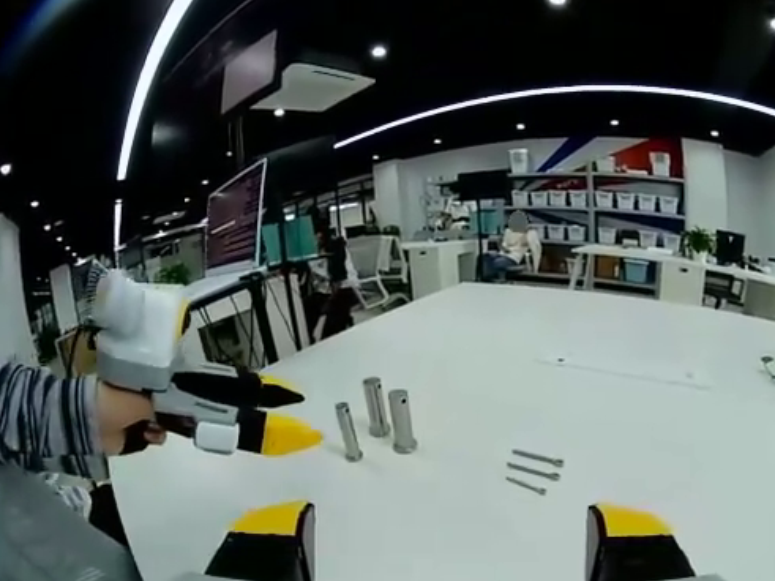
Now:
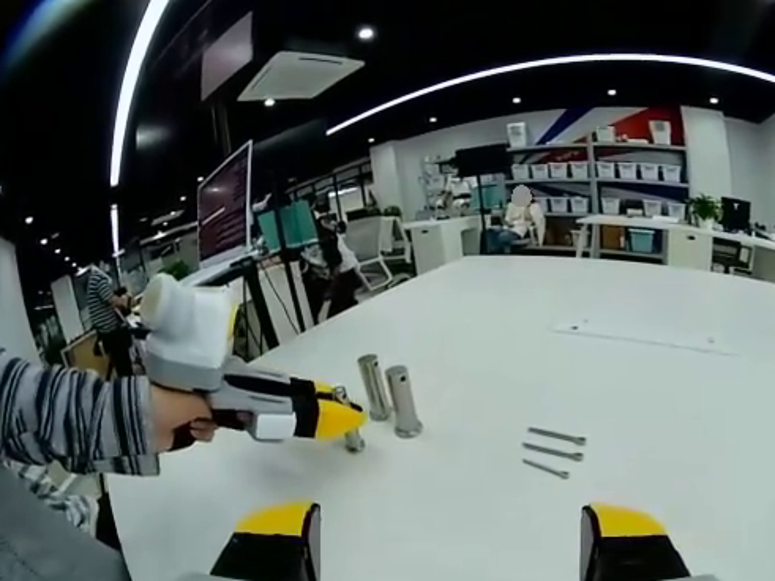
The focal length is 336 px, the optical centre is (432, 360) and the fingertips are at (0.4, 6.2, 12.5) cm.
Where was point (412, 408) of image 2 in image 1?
[409, 427]
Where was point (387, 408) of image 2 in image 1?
[386, 425]
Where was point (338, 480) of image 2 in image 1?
[336, 488]
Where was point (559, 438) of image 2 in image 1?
[539, 459]
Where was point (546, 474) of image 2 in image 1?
[526, 491]
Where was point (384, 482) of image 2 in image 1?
[380, 493]
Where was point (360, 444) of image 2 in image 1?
[358, 455]
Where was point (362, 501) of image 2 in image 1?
[358, 509]
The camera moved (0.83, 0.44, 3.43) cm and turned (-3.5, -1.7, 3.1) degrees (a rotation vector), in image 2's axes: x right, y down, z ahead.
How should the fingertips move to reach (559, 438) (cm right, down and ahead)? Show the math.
Same point in image 1: (539, 459)
Lens distortion: small
With the camera's turn undone = (539, 459) rotated by (3.5, 1.7, -3.1) degrees = (553, 432)
Disparity in x = 553 − 559 = -6 px, too small to triangulate
Depth ≈ 26.8 cm
Right of the camera ≈ 10.9 cm
Down from the camera ≈ 6.6 cm
Offset = (right, down, depth) − fingertips = (10.9, 6.6, 26.8) − (0.4, 6.2, 12.5) = (10.5, 0.4, 14.3) cm
Is that point where the fingertips would close? no
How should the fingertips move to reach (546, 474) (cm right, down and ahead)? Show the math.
Same point in image 1: (526, 491)
Lens distortion: too large to triangulate
Depth ≈ 23.5 cm
Right of the camera ≈ 8.7 cm
Down from the camera ≈ 8.7 cm
Offset = (right, down, depth) − fingertips = (8.7, 8.7, 23.5) − (0.4, 6.2, 12.5) = (8.3, 2.5, 11.0) cm
Is that point where the fingertips would close? no
